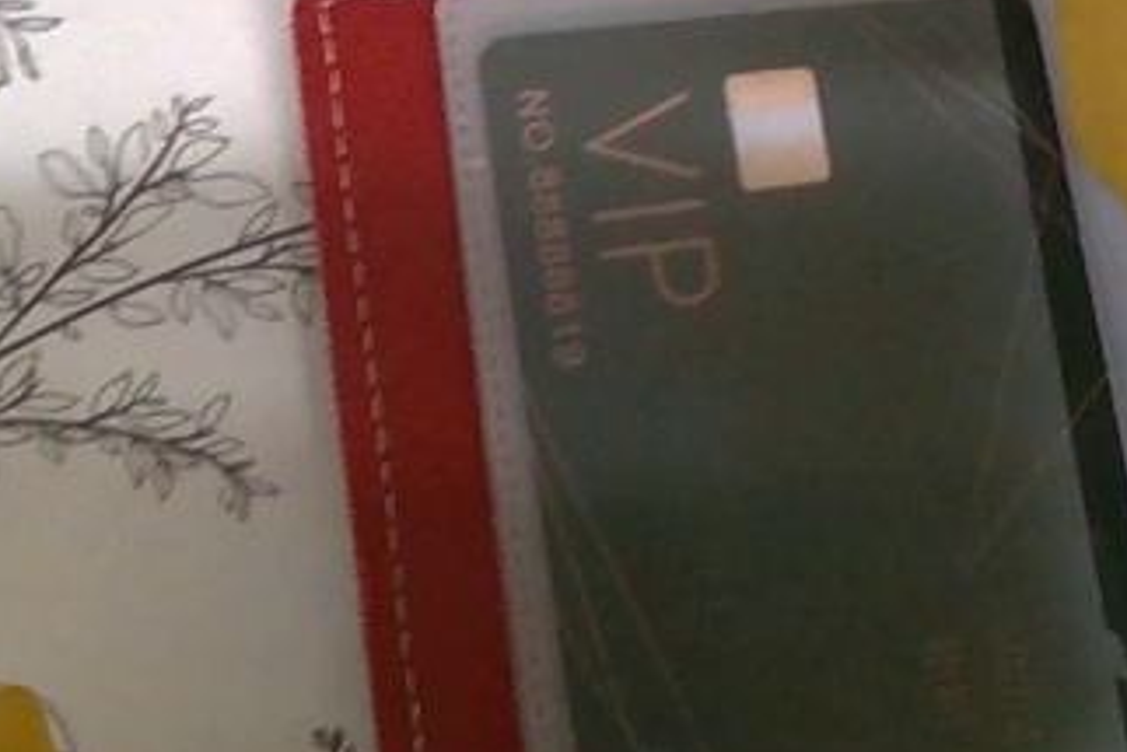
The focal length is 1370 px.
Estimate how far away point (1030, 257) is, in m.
0.135
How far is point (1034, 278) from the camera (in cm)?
13.5
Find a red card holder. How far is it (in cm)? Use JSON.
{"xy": [369, 64], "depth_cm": 12.9}
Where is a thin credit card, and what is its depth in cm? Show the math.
Location: (876, 725)
Edge pixels: (547, 543), (1118, 452)
Size in the image = sqrt((1118 - 547)^2 + (543 - 452)^2) = 578 px
True size ≈ 5.5 cm
Distance = focal length * true size / size in the image = 1370 * 5.5 / 578 = 13.0 cm
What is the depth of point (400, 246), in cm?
12.6
